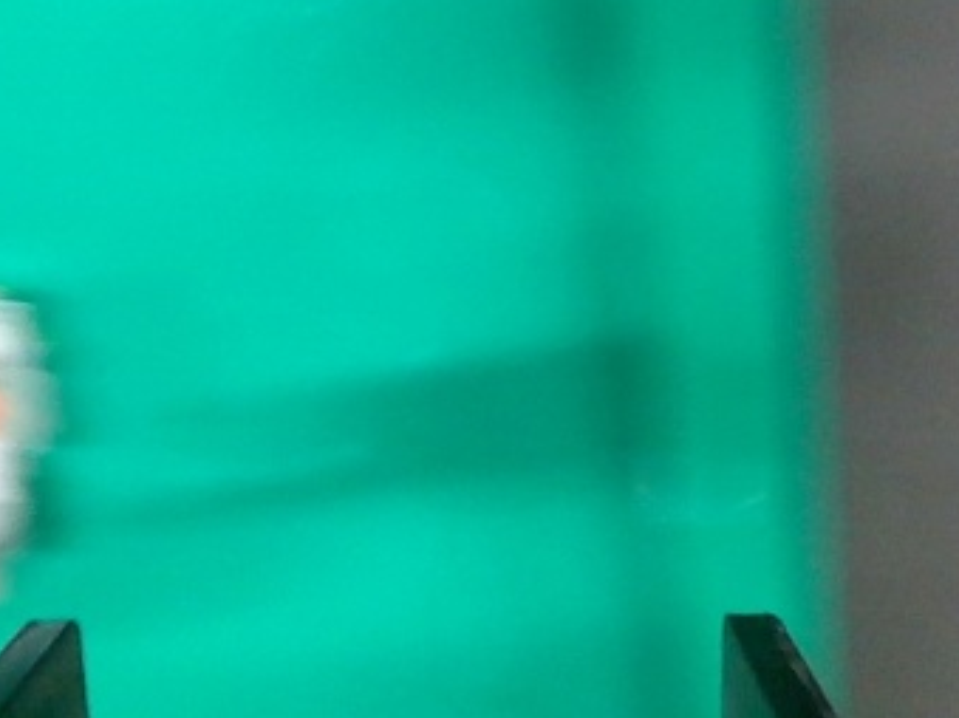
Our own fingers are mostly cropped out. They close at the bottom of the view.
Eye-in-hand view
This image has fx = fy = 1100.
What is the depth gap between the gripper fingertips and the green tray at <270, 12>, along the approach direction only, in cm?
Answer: Approximately 5.4 centimetres.
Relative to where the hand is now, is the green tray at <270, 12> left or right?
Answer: Left.
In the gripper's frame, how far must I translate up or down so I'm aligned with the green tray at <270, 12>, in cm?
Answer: 10.8 centimetres up.
